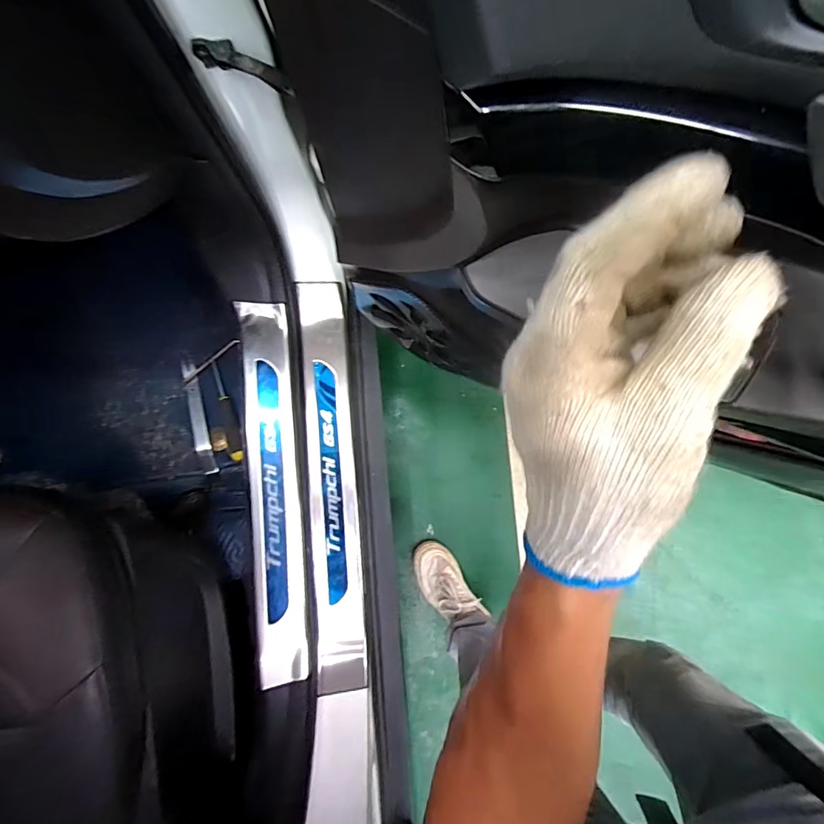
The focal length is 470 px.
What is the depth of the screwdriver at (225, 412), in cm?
76.5
